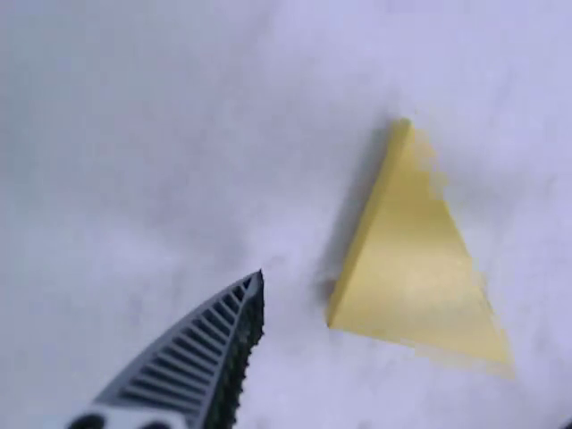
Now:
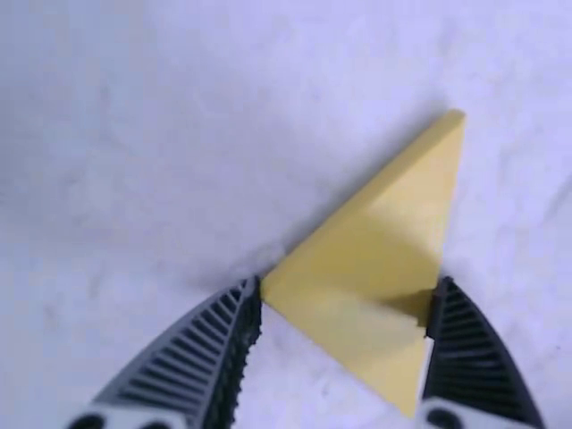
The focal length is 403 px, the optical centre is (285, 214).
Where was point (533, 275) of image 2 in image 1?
[561, 284]
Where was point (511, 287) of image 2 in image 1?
[542, 293]
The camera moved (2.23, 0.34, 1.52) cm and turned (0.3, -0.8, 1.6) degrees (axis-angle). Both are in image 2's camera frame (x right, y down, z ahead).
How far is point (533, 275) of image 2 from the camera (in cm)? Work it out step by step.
Match in image 1: (561, 284)
Lens distortion: small
With the camera's turn undone = (561, 284) rotated by (-0.3, 0.8, -1.6) degrees = (571, 279)
Parallax in x = 571 - 533 = 38 px
Pixels from centre = 571 - 285 = 286 px
Depth = (focal length · move right - pixels from centre · move ahead) / parallax = (403 · 2.23 - 286 · 1.52) / 38 = (898.69 - 434.72) / 38 = 463.97 / 38 = 12.2 cm
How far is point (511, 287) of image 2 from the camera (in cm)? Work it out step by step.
Match in image 1: (542, 293)
Lens distortion: small
With the camera's turn undone = (542, 293) rotated by (-0.3, 0.8, -1.6) degrees = (552, 289)
Parallax in x = 552 - 511 = 41 px
Pixels from centre = 552 - 285 = 267 px
Depth = (focal length · move right - pixels from centre · move ahead) / parallax = (403 · 2.23 - 267 · 1.52) / 41 = (898.69 - 405.84) / 41 = 492.85 / 41 = 12.0 cm
